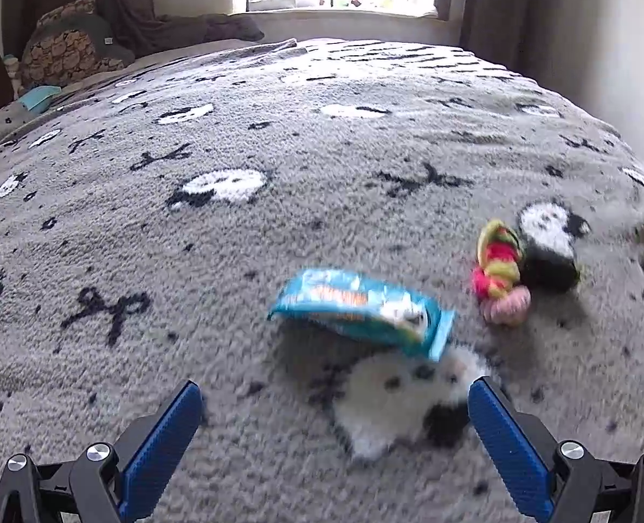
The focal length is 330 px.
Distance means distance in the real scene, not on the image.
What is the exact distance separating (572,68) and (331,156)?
5.372ft

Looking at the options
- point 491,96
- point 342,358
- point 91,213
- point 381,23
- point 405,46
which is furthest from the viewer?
point 381,23

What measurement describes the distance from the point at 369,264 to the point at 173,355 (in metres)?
0.137

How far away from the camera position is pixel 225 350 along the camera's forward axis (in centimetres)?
17.6

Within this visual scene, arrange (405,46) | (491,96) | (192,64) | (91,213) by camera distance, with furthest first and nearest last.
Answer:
(405,46) > (192,64) > (491,96) > (91,213)

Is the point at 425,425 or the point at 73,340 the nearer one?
the point at 425,425

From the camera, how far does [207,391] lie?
15.9 centimetres

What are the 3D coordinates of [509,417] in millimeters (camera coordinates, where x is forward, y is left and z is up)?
(80, -56, -45)

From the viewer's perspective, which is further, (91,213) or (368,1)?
(368,1)

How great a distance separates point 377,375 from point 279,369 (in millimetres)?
51

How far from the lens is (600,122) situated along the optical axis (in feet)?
1.678

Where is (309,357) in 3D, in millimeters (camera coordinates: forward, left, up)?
(173, 7, -51)

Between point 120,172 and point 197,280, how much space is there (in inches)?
9.39

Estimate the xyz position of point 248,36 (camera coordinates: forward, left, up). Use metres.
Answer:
(1.165, 0.323, 0.967)

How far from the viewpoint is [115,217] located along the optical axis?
10.94 inches

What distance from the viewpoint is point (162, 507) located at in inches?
4.37

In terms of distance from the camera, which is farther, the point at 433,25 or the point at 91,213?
the point at 433,25

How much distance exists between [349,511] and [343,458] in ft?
0.087

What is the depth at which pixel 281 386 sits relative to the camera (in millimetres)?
161

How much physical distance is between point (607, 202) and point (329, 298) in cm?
36.9

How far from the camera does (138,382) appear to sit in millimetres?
161

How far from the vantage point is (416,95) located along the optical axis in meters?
0.487

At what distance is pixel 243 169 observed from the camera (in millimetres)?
315
